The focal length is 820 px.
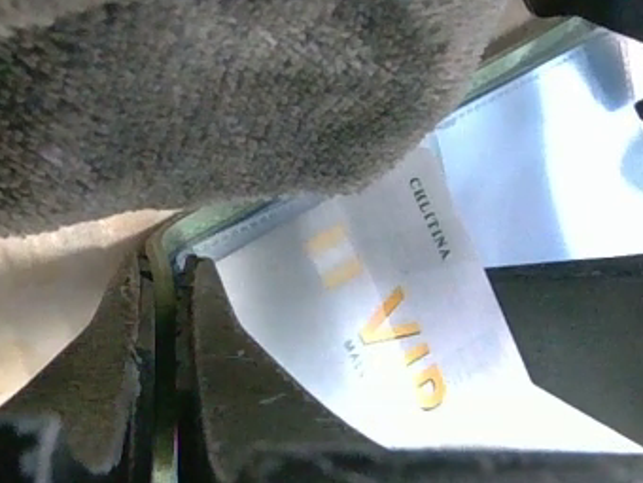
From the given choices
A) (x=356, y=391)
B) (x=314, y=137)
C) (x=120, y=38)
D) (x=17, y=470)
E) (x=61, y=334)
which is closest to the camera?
(x=17, y=470)

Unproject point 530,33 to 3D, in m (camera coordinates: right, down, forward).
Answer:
(0.046, -0.047, 0.190)

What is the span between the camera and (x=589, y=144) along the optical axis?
0.195 meters

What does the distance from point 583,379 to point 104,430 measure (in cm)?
13.4

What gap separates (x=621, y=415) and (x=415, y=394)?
43 millimetres

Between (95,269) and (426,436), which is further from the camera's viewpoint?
(426,436)

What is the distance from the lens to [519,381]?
0.191 metres

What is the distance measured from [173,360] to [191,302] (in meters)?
0.017

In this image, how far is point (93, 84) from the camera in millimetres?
70

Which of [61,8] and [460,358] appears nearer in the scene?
[61,8]

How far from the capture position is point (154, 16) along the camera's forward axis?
2.64 inches

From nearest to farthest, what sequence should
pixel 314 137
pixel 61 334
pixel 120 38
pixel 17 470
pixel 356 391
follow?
pixel 17 470, pixel 120 38, pixel 314 137, pixel 61 334, pixel 356 391

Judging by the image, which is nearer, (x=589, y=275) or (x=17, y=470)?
(x=17, y=470)

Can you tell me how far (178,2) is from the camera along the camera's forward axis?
67 millimetres

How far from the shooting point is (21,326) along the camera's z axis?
0.435ft

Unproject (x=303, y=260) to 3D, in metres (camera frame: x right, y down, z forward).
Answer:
(-0.004, 0.003, 0.160)

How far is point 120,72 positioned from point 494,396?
13.8cm

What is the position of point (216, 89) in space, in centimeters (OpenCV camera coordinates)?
(-1.1, -1.5, 8.0)

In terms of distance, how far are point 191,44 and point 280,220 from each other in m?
0.086

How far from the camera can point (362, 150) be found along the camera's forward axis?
3.93 inches

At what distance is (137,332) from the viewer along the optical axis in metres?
0.104

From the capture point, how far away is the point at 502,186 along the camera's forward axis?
7.22 inches

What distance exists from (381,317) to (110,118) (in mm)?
104
